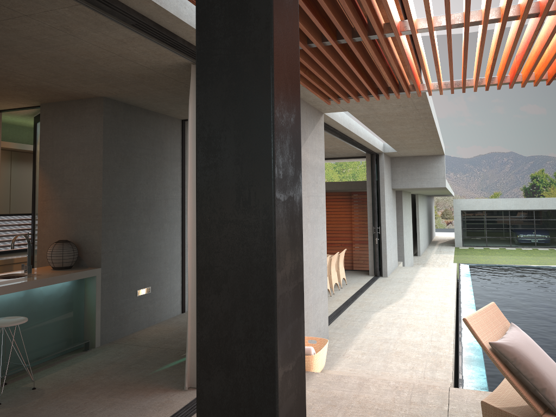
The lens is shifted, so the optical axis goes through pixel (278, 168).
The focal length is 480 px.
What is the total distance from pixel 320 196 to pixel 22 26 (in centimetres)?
429

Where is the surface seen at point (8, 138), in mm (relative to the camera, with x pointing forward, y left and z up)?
(7603, 4272, 476)

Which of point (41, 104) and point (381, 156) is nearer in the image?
point (41, 104)

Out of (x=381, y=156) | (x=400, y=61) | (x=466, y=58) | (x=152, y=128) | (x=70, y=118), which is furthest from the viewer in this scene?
(x=381, y=156)

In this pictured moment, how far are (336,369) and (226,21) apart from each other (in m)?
5.60

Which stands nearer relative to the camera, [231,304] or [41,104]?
[231,304]

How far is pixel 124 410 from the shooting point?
3822 mm

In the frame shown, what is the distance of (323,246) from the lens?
6814 mm

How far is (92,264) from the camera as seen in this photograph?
571cm

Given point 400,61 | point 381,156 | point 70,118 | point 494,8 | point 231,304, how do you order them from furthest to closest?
1. point 381,156
2. point 70,118
3. point 400,61
4. point 494,8
5. point 231,304

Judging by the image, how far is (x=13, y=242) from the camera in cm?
511

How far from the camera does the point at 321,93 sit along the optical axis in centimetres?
518

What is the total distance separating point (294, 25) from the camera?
762mm

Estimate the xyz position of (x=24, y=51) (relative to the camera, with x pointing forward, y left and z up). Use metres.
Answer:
(4.11, 2.17, 1.00)

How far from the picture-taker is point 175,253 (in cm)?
714

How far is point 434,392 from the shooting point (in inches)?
163

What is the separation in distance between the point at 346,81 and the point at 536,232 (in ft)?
86.0

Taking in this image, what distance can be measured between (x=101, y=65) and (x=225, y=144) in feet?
14.0

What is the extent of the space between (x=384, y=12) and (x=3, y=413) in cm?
423

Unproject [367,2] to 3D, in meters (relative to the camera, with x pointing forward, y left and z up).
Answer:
(2.78, -0.52, 0.96)

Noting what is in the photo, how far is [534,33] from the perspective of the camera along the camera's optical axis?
3.28 metres

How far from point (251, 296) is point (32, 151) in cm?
765

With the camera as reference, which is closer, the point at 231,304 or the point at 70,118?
the point at 231,304
